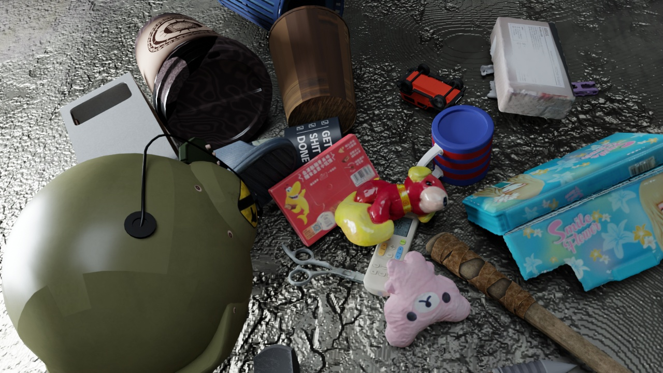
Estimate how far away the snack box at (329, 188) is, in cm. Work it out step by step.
Endpoints: (286, 219), (369, 160)
Actual size ~ 13.2 cm
Size in the image = sqrt((369 - 286)**2 + (219 - 160)**2) = 102 px
Focal length ~ 480 px
Depth = focal length * actual size / size in the image = 480 * 13.2 / 102 = 62.1 cm
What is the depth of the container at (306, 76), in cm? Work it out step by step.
Endpoints: (305, 5), (316, 120)
Actual size ~ 17.6 cm
Size in the image = sqrt((316 - 305)**2 + (120 - 5)**2) = 116 px
Depth = focal length * actual size / size in the image = 480 * 17.6 / 116 = 72.8 cm
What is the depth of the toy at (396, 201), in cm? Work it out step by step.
Endpoints: (340, 228), (440, 182)
Actual size ~ 13.6 cm
Size in the image = sqrt((440 - 340)**2 + (228 - 182)**2) = 110 px
Depth = focal length * actual size / size in the image = 480 * 13.6 / 110 = 59.3 cm
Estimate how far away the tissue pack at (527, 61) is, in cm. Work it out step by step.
Endpoints: (532, 20), (532, 116)
Actual size ~ 13.9 cm
Size in the image = 116 - 20 = 96 px
Depth = focal length * actual size / size in the image = 480 * 13.9 / 96 = 69.5 cm
